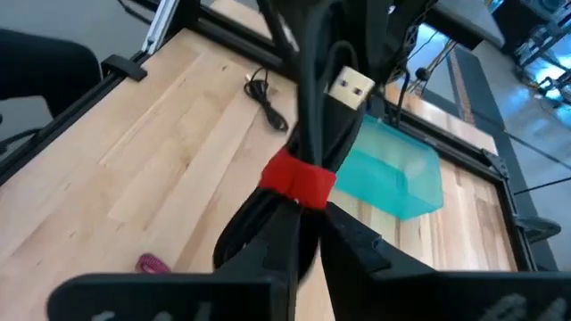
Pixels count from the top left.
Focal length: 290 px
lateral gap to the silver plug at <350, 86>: 1.3 cm right.
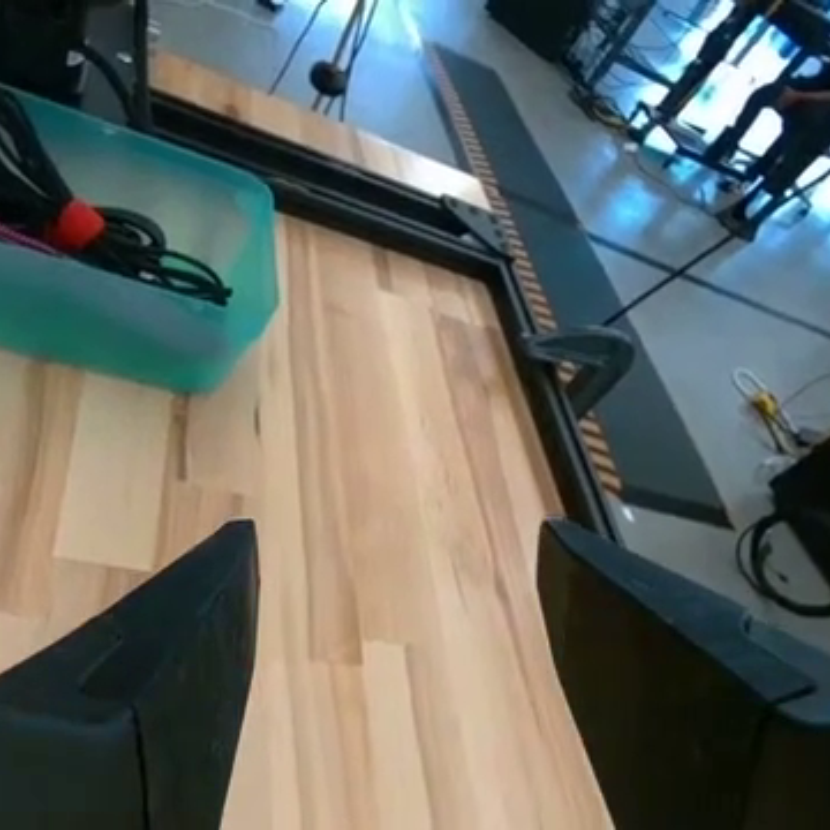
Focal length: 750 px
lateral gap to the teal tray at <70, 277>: 12.9 cm left.
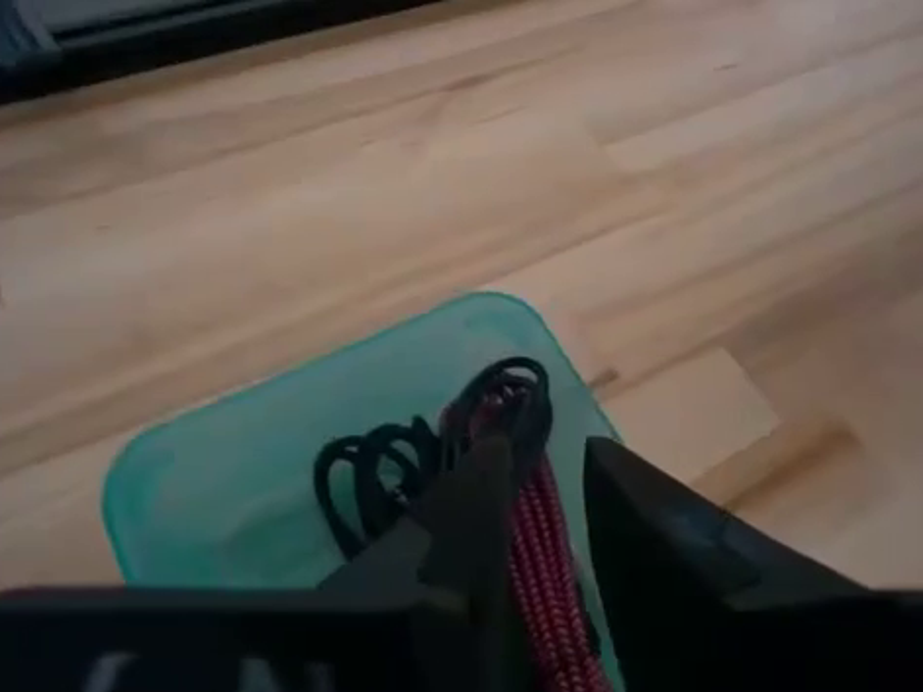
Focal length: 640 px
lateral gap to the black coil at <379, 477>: 4.9 cm left.
